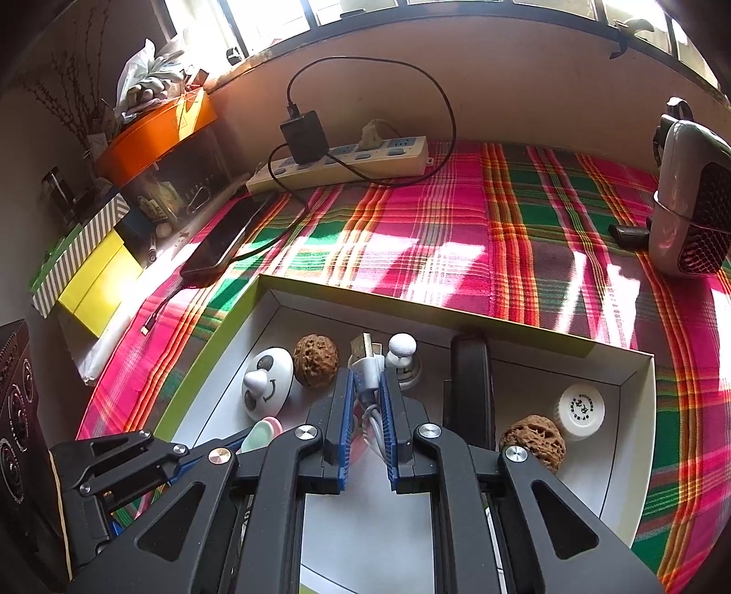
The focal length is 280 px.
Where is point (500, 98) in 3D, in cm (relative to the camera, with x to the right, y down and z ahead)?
(18.2, -27.8, 26.4)

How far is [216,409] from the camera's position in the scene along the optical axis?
16.2cm

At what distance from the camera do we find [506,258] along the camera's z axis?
183mm

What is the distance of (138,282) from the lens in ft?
1.115

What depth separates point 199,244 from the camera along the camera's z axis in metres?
0.302

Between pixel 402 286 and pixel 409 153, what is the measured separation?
7.09 inches

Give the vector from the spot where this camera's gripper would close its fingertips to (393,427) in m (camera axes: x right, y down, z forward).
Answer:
(0.008, 0.001, -0.048)

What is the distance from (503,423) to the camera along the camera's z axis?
0.385 feet

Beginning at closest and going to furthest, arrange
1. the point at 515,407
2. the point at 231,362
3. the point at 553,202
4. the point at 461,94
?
the point at 515,407 < the point at 231,362 < the point at 553,202 < the point at 461,94

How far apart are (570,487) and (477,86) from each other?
16.60 inches

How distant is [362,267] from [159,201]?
418 mm

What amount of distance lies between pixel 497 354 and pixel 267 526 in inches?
5.01

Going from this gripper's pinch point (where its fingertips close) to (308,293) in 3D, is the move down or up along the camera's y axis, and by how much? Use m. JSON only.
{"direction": "up", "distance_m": 0.045}

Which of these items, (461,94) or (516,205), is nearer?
(516,205)

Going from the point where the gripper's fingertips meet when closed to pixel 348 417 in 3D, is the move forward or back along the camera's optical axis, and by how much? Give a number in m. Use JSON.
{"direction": "back", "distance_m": 0.043}

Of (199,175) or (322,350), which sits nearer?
(322,350)

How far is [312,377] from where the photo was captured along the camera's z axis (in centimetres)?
14.2

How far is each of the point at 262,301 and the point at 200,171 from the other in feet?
1.325

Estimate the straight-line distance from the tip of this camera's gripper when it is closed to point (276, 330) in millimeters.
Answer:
91

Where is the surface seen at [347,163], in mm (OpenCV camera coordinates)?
(-18, -169, 302)

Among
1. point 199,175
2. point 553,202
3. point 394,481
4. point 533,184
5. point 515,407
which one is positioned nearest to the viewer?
point 394,481

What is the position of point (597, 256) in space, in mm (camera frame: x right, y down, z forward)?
(184, -40, 162)

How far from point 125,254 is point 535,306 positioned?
1.734ft

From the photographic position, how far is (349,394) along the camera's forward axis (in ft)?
0.327

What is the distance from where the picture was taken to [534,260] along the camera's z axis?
0.574 ft

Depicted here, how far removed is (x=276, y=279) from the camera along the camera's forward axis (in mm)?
176

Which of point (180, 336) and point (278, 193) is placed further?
point (278, 193)
